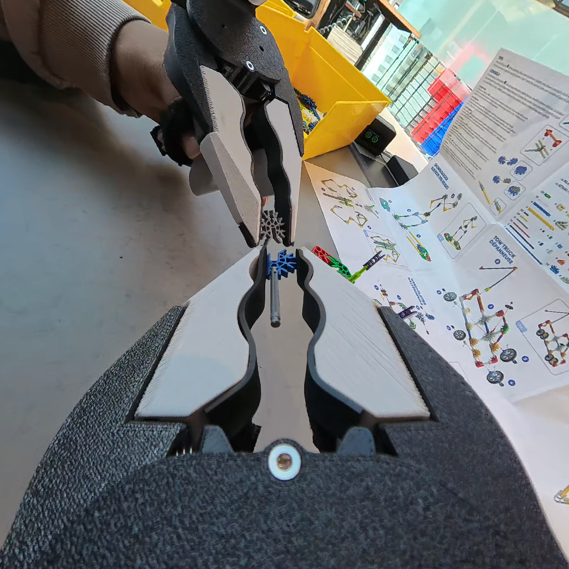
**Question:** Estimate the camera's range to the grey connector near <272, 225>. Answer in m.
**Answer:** 0.179 m

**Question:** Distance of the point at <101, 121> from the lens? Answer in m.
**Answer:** 0.261 m

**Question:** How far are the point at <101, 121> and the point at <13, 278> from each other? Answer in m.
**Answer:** 0.181 m

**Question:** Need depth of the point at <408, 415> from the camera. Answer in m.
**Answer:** 0.064 m

